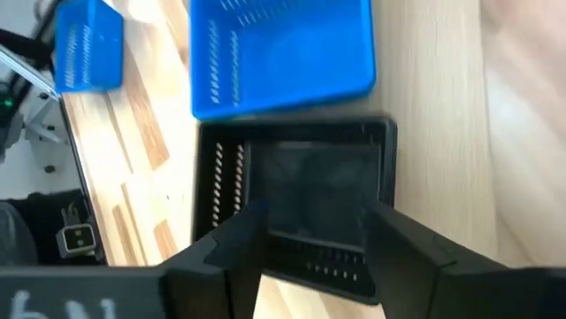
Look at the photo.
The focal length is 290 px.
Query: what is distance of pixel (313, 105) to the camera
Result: 22.1 cm
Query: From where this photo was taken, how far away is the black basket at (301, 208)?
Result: 26.0 cm
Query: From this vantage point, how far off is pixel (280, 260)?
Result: 23.5 cm
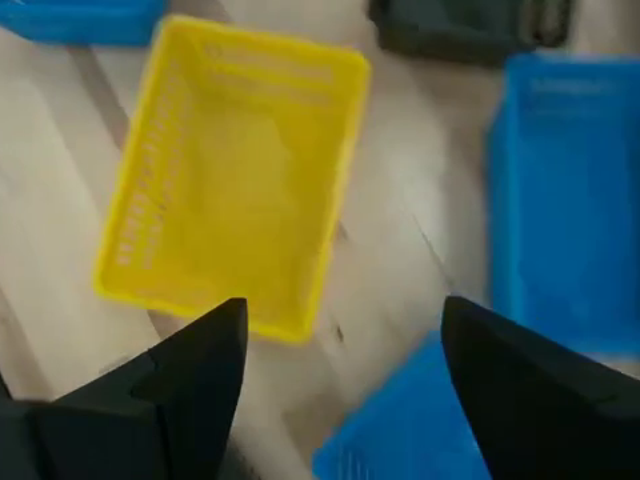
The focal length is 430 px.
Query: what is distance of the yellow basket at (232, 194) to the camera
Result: 27.6 cm
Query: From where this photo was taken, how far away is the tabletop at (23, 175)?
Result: 27.6 cm
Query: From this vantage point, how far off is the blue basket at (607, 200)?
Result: 28.0 cm
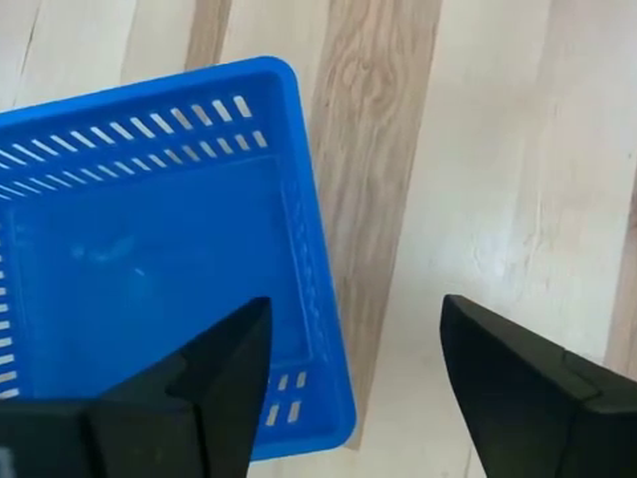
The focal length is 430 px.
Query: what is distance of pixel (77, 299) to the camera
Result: 18.3 cm
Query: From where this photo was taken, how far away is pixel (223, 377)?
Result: 6.7 cm
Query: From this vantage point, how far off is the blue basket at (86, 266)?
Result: 18.4 cm
